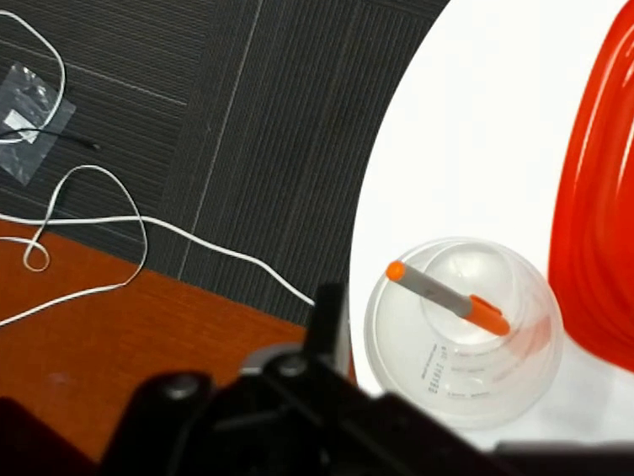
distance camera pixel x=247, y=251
about 122.0 cm
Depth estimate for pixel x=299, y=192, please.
about 117.9 cm
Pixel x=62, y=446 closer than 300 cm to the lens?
yes
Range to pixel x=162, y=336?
about 129.1 cm
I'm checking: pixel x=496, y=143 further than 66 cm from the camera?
no
